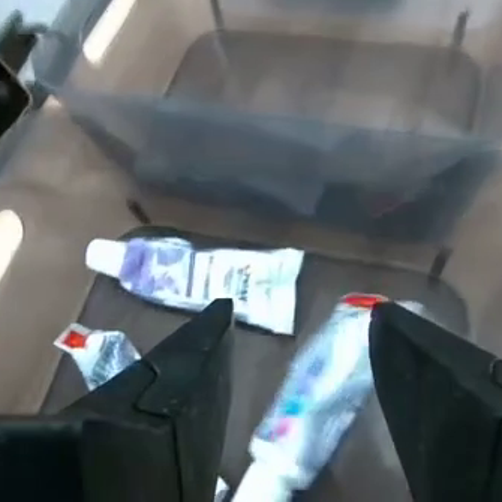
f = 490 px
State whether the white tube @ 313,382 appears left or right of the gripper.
right
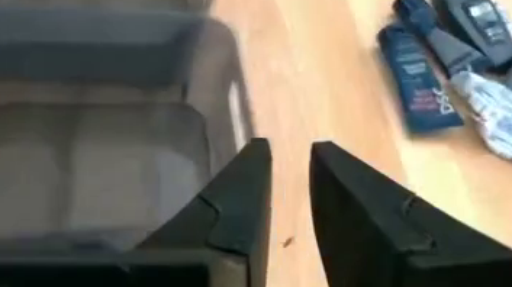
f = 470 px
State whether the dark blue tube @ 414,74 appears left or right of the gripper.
right
